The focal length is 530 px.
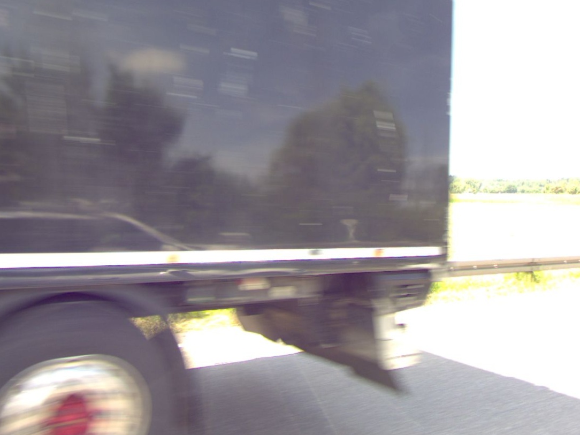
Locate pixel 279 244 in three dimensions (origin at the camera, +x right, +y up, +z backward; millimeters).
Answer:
(-61, -141, -2854)

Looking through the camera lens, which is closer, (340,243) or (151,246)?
(151,246)

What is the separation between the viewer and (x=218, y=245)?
2.66m

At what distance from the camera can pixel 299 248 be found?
293cm

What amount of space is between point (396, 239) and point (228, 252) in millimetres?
1072

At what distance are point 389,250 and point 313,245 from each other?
610 millimetres

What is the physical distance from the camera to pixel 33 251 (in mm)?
2133

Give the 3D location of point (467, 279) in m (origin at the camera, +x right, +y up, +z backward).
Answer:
(1.49, -0.51, -4.49)

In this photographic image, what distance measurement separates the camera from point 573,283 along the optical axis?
11.3 metres

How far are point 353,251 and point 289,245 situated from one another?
0.46 meters

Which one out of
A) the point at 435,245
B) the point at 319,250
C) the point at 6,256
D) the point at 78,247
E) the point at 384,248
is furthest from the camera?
the point at 435,245

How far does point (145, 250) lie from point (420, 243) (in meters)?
1.86

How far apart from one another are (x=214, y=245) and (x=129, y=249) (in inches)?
17.5

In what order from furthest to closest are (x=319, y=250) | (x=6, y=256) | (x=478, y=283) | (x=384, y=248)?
(x=478, y=283), (x=384, y=248), (x=319, y=250), (x=6, y=256)

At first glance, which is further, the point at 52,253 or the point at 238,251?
the point at 238,251

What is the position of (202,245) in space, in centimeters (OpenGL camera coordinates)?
(-43, -14, -258)

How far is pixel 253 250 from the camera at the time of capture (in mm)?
2759

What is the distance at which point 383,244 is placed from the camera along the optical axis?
3.30 m

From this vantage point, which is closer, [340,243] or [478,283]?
[340,243]

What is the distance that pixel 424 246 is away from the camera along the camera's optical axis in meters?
3.53

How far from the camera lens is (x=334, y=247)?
3.08m

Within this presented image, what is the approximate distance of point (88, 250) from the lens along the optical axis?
7.42 feet

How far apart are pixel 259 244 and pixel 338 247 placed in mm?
548
